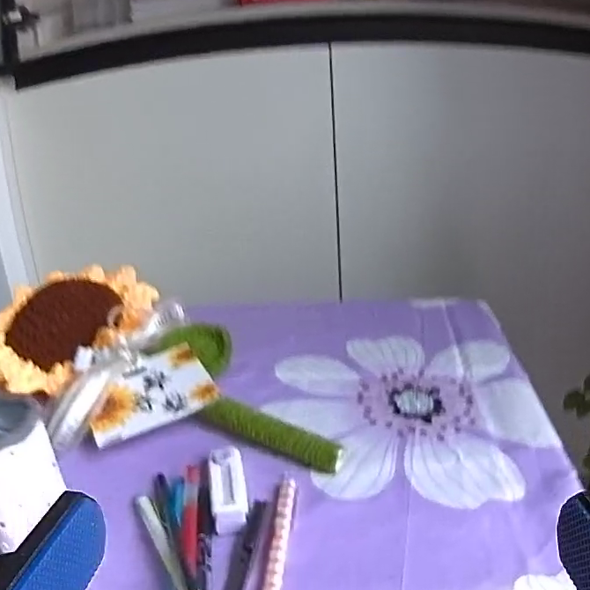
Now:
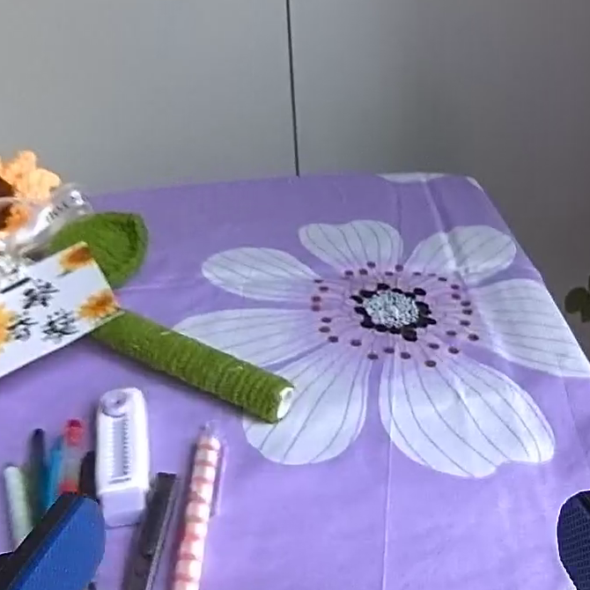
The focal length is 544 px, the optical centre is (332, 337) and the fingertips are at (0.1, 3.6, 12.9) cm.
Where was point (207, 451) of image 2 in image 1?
[288, 488]
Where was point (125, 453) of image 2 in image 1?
[231, 488]
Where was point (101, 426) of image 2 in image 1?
[212, 471]
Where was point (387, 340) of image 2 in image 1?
[410, 422]
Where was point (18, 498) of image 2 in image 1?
[151, 517]
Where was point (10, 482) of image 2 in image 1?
[142, 506]
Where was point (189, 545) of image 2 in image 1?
[277, 541]
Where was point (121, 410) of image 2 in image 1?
[226, 461]
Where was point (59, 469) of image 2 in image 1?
[182, 497]
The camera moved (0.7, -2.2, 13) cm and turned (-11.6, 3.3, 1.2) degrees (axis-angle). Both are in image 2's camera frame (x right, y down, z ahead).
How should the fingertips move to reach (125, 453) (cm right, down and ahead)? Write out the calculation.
Same point in image 1: (231, 488)
Lens distortion: too large to triangulate
Depth by eye: about 23.1 cm
Right of the camera: about -9.4 cm
Down from the camera: about 5.3 cm
From the fingertips = (right, down, depth) - fingertips = (-9.4, 5.3, 23.1) - (0.1, 3.6, 12.9) = (-9.5, 1.7, 10.2) cm
Between the fingers? no
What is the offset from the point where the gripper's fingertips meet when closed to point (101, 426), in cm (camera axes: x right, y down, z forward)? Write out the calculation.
Same point in image 1: (212, 471)
Lens distortion: too large to triangulate
Depth by eye: about 24.3 cm
Right of the camera: about -11.1 cm
Down from the camera: about 4.3 cm
From the fingertips = (right, down, depth) - fingertips = (-11.1, 4.3, 24.3) - (0.1, 3.6, 12.9) = (-11.2, 0.7, 11.4) cm
Between the fingers? no
